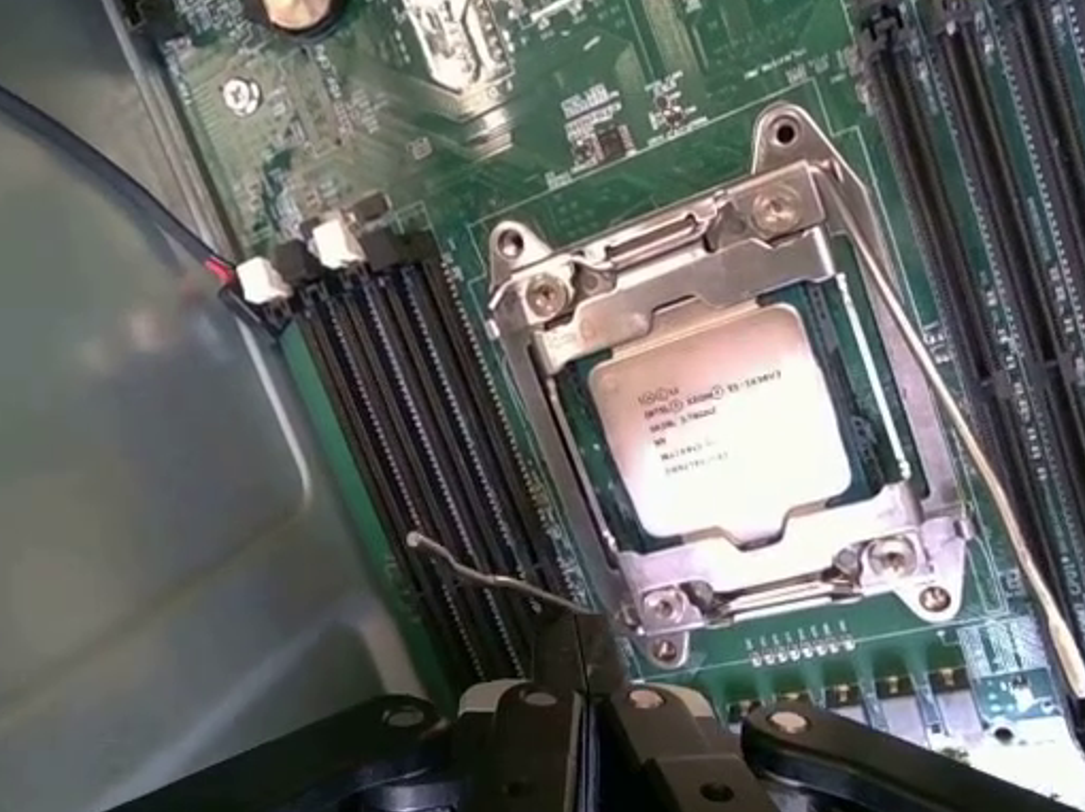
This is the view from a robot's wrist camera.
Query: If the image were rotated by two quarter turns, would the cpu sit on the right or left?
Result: left
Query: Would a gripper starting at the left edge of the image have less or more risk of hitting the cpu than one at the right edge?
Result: less
